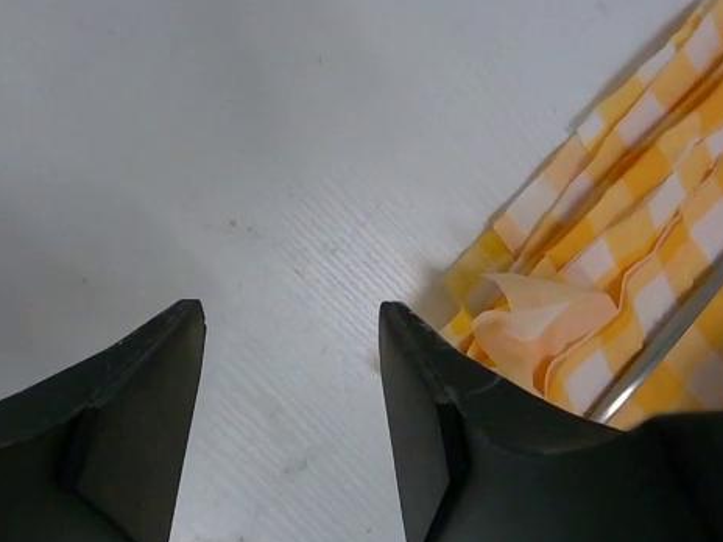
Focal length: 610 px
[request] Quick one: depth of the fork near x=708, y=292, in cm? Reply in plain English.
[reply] I'd estimate 28.6 cm.
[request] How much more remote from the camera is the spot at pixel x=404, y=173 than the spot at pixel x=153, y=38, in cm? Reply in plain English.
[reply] Approximately 3.7 cm.
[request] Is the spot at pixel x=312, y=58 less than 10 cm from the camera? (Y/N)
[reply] N
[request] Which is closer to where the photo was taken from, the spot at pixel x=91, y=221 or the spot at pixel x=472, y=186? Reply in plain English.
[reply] The closer one is the spot at pixel x=91, y=221.
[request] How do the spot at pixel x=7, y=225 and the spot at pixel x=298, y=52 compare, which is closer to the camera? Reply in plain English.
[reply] The spot at pixel x=7, y=225 is closest.
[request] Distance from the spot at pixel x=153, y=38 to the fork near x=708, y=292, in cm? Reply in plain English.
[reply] 26.1 cm
